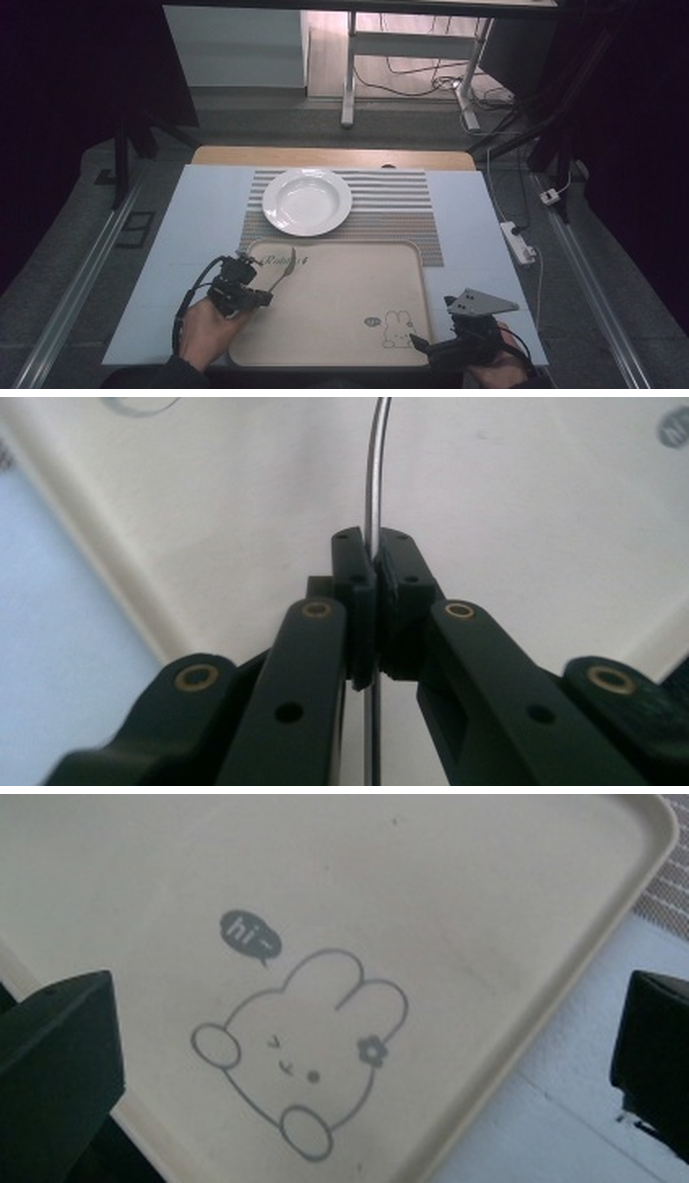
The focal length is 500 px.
**What distance separates the rabbit drawing at (303, 1053) from the tray at (293, 822)?**
0.120 meters

**Guess how far the tray at (293, 822) is from the lens.**
0.242 meters

**Could you estimate how far pixel (216, 966) is from the camera?**
0.205 meters

**Depth reading at the rabbit drawing at (303, 1053)?**
0.188 meters

**Tell me how far into the scene pixel (342, 1021) sits, measured from the camera.**
0.194 meters

